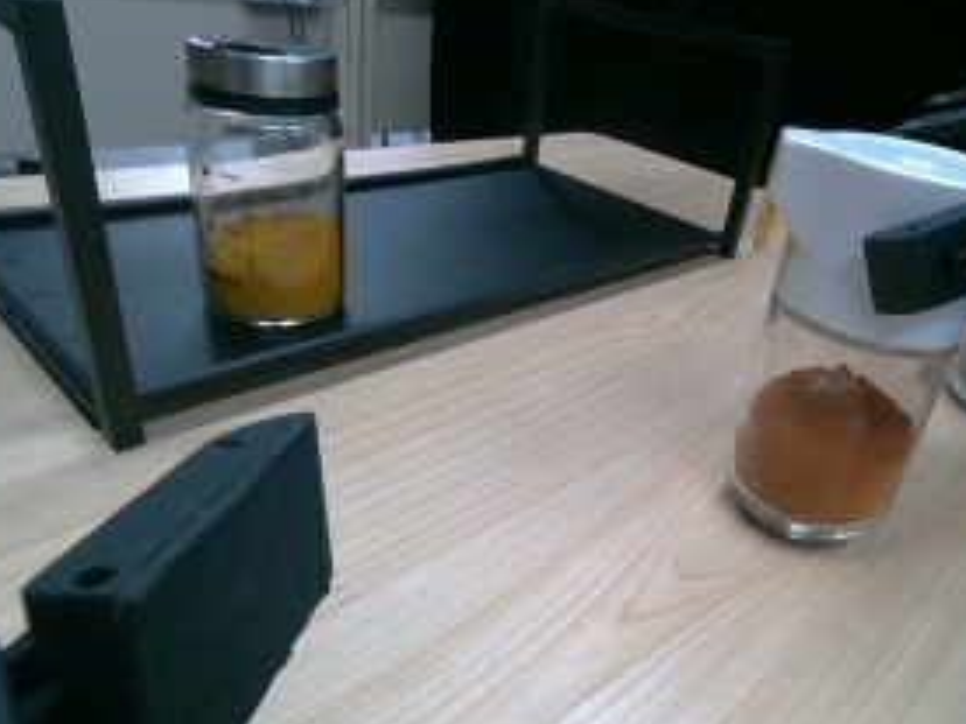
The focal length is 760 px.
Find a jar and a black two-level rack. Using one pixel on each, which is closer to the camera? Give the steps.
Jar: pixel (264, 145), depth ≈ 30.1 cm
Black two-level rack: pixel (484, 236), depth ≈ 47.9 cm
Compare the depths: 30.1 < 47.9
Closer to the camera: jar
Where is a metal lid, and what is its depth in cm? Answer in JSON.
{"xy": [243, 68], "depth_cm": 28.5}
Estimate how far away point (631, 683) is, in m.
0.211
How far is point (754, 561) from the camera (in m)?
0.265
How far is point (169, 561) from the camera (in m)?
0.068
